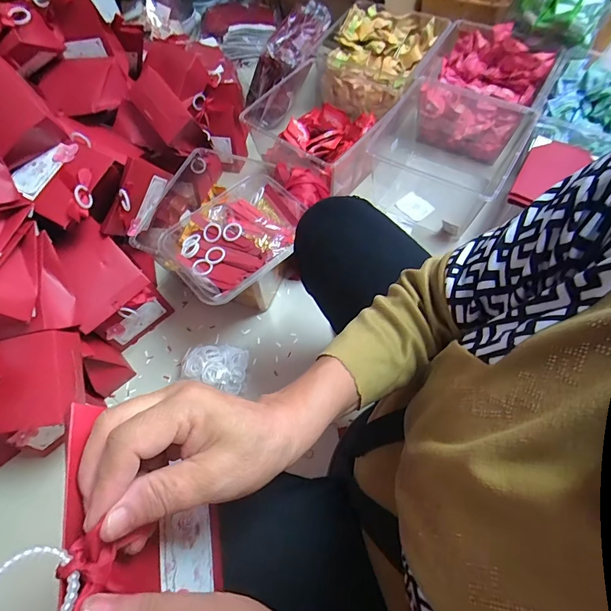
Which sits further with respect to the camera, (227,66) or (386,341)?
(227,66)

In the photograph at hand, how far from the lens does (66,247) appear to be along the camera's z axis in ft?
2.292

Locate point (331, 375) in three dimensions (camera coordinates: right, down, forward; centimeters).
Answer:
(1.9, 5.2, 28.6)

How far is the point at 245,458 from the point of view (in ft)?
0.699

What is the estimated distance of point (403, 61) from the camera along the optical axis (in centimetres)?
112.2

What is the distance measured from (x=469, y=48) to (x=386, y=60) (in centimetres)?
22.4

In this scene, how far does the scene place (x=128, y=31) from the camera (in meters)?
0.901

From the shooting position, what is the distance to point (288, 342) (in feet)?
2.884

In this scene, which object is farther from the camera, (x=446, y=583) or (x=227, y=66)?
(x=227, y=66)

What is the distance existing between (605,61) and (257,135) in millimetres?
926

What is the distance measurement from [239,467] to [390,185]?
3.255ft

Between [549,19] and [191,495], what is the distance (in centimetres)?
132.9

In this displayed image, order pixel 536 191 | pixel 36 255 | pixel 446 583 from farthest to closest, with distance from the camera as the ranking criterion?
pixel 536 191
pixel 36 255
pixel 446 583

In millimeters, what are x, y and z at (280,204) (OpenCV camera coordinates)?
(-51, -202, 770)

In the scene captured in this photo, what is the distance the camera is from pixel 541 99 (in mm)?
966

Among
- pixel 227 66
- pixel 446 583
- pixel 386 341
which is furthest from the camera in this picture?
pixel 227 66

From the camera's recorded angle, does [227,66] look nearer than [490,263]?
No

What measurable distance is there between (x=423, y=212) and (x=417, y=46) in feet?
1.588

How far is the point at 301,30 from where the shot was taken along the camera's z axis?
1.018 metres

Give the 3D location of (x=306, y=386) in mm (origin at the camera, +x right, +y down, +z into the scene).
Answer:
(1, 58, 278)

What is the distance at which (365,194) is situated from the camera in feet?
3.474

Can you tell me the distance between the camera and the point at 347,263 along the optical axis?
541 mm

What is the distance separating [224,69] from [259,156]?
1.304 ft
